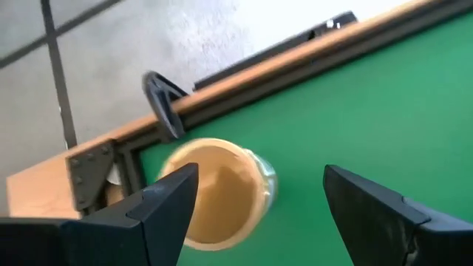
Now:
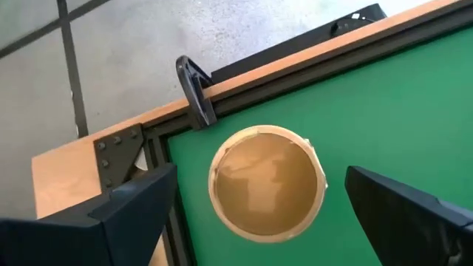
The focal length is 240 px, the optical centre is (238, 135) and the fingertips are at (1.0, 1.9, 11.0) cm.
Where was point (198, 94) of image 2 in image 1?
[166, 108]
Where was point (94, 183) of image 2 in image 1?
[69, 200]
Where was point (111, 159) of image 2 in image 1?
[84, 176]
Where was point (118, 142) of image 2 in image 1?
[91, 159]
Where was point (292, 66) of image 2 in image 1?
[260, 76]
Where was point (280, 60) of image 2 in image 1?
[250, 71]
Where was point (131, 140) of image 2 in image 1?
[103, 155]
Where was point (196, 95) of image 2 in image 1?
[164, 110]
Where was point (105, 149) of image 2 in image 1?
[79, 165]
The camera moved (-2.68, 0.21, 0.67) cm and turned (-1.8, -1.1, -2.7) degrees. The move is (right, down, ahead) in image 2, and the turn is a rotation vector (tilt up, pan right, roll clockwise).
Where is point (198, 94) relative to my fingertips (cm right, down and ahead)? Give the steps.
Match in image 1: (166, 108)
Lens distortion: small
With the camera's turn undone = (166, 108) rotated by (1.8, 1.1, 2.7) degrees = (172, 97)
Parallax in x = 172 - 198 = -26 px
Pixels from centre = 172 - 238 = -66 px
Depth = (focal length * move right - pixels from centre * move ahead) / parallax = (240 * (-2.68) - (-66) * 0.67) / (-26) = (-643.2 - (-44.22)) / (-26) = -598.98 / (-26) = 23.0 cm
Right of the camera = (x - centre x) * depth / focal length = (198 - 238) * 23.0 / 240 = -3.8 cm
Down from the camera = (y - centre y) * depth / focal length = (94 - 135) * 23.0 / 240 = -3.9 cm
From the fingertips = (right, down, depth) - fingertips = (-3.8, -3.9, 23.0) - (1.0, 1.9, 11.0) = (-4.8, -5.8, 12.0) cm
Between the fingers? no
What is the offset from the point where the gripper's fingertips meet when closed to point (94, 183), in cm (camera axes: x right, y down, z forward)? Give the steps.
Match in image 1: (69, 200)
Lens distortion: small
With the camera's turn undone = (69, 200) rotated by (1.8, 1.1, 2.7) degrees = (74, 183)
Parallax in x = 74 - 94 = -20 px
Pixels from centre = 74 - 238 = -164 px
Depth = (focal length * move right - pixels from centre * move ahead) / parallax = (240 * (-2.68) - (-164) * 0.67) / (-20) = (-643.2 - (-109.88)) / (-20) = -533.32 / (-20) = 26.7 cm
Right of the camera: about -16.3 cm
Down from the camera: about 5.4 cm
From the fingertips = (right, down, depth) - fingertips = (-16.3, 5.4, 26.7) - (1.0, 1.9, 11.0) = (-17.3, 3.5, 15.7) cm
Between the fingers? no
